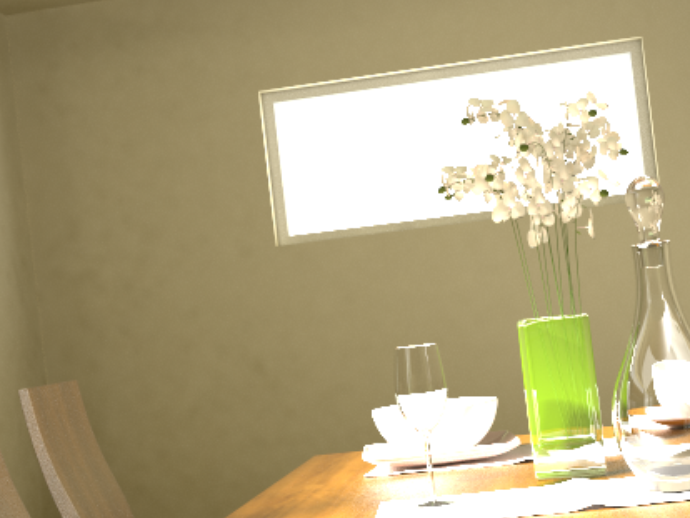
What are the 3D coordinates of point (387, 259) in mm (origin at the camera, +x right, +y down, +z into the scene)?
(223, 2, 7880)

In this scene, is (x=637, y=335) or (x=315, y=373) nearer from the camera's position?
(x=637, y=335)

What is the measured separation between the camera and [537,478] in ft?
7.58

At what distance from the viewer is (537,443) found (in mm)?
2311

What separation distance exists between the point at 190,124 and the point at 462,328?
184cm

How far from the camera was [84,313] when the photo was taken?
8078 millimetres

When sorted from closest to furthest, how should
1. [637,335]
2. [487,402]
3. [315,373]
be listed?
[637,335]
[487,402]
[315,373]

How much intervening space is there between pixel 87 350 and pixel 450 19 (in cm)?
266

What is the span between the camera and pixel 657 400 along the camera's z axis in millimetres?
1957

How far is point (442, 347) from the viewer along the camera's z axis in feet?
25.7

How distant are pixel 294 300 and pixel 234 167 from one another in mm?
793

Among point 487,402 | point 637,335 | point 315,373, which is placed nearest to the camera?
point 637,335

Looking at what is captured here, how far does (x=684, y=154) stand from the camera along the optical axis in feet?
25.3

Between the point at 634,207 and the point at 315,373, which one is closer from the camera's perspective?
the point at 634,207

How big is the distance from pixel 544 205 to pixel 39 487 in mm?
5905

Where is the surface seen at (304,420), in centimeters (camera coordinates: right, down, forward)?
(-22, 87, 791)

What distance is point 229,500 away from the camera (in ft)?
26.1

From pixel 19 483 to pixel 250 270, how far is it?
5.47 feet

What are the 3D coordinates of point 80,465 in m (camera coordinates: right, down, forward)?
(-0.52, 0.40, 2.85)

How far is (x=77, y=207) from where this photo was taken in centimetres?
810

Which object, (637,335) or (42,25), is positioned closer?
(637,335)

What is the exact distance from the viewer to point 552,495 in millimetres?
2089

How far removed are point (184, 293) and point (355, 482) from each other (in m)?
5.50
